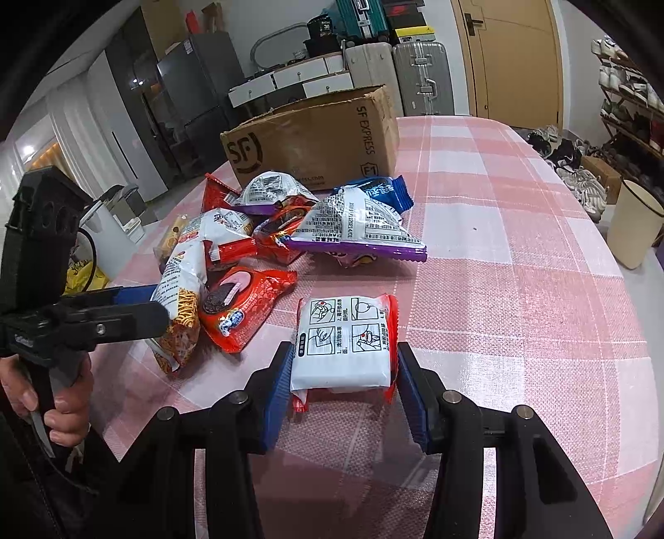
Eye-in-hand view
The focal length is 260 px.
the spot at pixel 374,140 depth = 0.25 m
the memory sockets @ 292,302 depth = not visible
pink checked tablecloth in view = yep
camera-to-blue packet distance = 0.24 m
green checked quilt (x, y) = not in view
